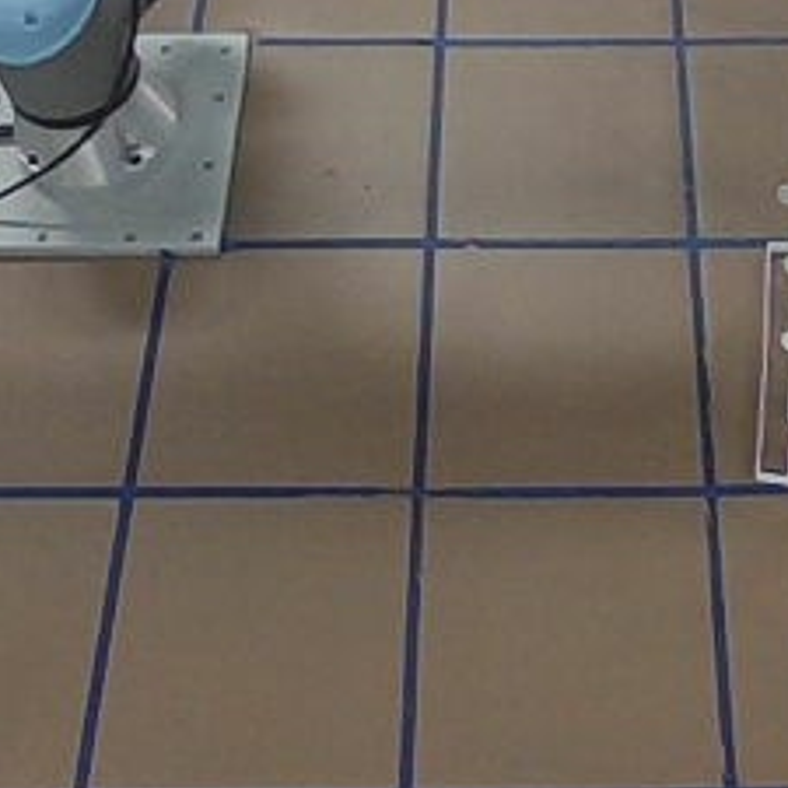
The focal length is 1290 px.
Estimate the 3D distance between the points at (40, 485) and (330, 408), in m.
0.243
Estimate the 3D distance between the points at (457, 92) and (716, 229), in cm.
29.2
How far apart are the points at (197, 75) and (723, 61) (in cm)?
51.7
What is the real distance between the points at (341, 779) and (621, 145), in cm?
61.7
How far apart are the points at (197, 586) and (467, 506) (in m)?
0.222
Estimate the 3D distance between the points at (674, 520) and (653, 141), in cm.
37.9
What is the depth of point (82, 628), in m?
1.005
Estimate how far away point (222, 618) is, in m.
1.012
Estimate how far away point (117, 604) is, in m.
1.020
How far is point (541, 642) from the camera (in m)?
1.001
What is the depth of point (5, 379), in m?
1.114
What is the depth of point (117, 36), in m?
1.083
